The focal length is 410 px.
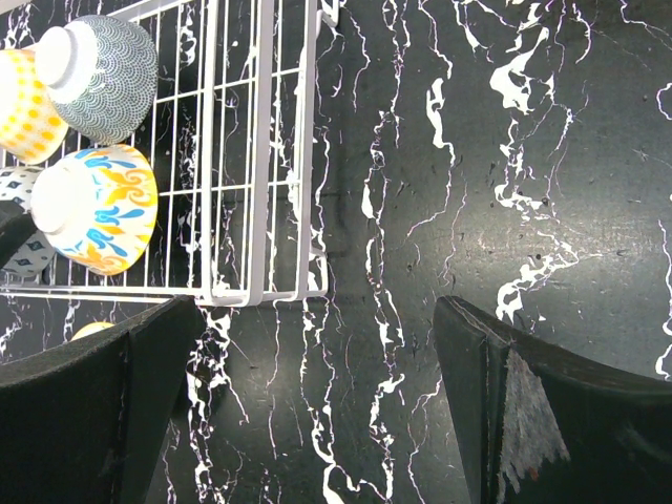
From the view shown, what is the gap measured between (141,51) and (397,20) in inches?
8.60

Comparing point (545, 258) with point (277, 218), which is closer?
point (545, 258)

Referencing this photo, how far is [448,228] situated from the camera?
29.5cm

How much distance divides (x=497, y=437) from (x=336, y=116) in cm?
29.1

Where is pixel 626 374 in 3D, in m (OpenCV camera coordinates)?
(0.055, 0.022, 0.077)

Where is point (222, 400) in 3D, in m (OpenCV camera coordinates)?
(-0.104, 0.131, 0.372)

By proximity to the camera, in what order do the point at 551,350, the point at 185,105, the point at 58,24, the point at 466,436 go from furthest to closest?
1. the point at 58,24
2. the point at 185,105
3. the point at 466,436
4. the point at 551,350

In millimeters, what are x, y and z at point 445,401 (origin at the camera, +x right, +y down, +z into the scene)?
(77, 102, 290)

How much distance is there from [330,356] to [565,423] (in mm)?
269

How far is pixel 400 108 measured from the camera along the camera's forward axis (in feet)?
1.033

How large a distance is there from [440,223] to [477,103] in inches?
3.47

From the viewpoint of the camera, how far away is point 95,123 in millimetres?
355

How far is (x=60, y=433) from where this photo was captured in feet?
0.239

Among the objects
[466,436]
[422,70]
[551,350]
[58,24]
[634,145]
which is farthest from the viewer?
[58,24]

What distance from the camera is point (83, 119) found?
0.353m

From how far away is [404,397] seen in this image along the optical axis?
0.990ft

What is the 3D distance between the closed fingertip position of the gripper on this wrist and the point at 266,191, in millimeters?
114

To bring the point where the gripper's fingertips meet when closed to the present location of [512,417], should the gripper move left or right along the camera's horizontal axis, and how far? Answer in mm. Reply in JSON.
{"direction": "right", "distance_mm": 46}

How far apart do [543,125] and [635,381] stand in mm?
244

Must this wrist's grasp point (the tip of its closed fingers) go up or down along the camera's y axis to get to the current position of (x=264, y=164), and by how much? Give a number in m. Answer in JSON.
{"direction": "up", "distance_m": 0.071}

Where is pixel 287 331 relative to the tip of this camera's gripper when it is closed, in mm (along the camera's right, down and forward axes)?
(-33, 46, 197)

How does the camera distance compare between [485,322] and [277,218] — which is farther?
[277,218]

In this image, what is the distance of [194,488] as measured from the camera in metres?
0.381

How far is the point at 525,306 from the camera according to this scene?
27.1 centimetres

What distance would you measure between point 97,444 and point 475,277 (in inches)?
9.81

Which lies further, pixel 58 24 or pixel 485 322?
pixel 58 24

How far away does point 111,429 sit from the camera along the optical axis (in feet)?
0.296
